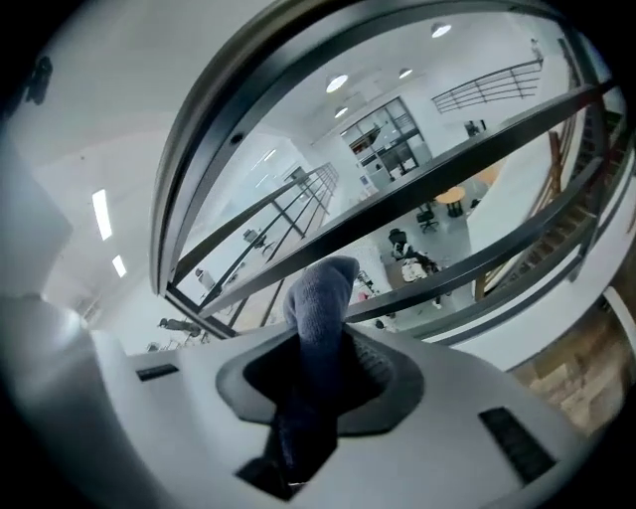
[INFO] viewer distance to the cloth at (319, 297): 0.11 m
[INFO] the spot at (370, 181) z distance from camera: 7.29 m
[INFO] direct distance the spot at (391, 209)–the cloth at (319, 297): 0.15 m
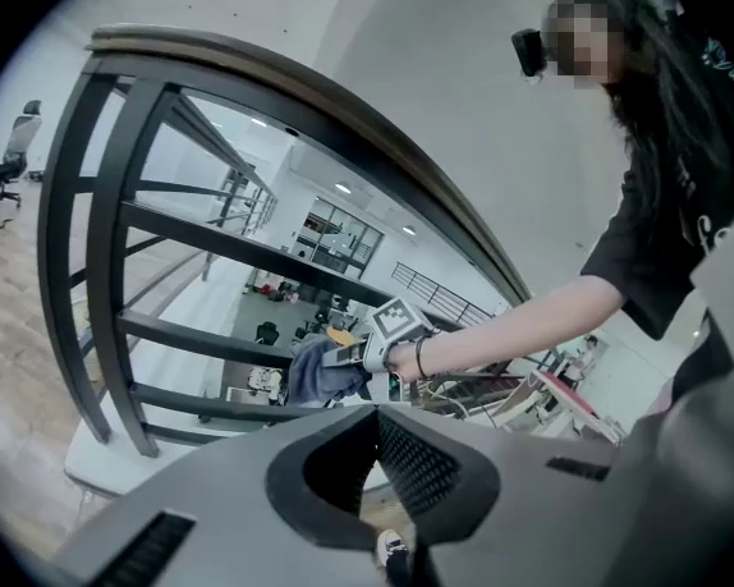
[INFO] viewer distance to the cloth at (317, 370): 0.34 m
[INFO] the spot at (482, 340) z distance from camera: 0.25 m
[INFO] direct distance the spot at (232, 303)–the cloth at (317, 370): 1.34 m
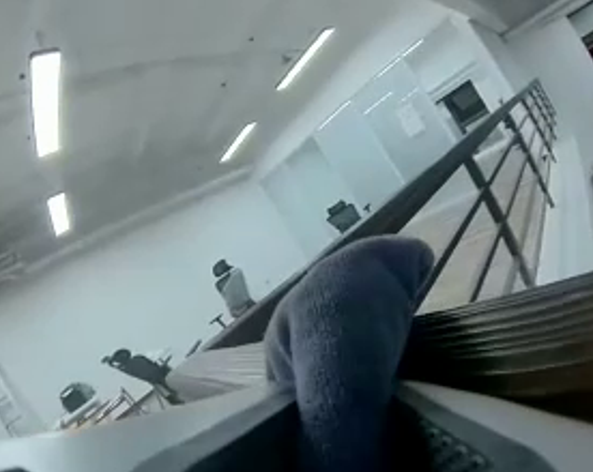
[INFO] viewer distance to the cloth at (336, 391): 0.10 m
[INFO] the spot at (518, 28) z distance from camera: 5.03 m
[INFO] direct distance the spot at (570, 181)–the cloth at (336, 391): 3.48 m
